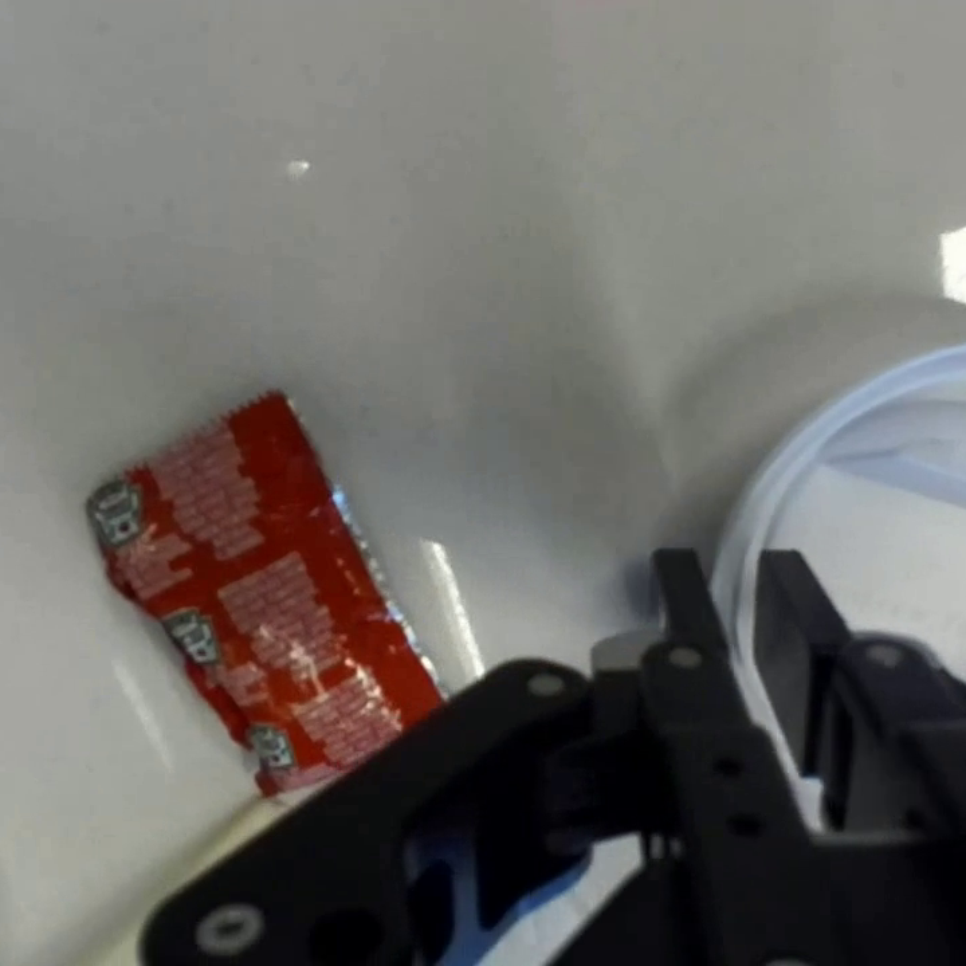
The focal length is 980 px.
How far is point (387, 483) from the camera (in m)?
0.159
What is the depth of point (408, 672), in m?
0.165
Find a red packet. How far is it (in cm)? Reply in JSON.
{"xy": [270, 592], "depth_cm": 15.1}
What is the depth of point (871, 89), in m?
0.150
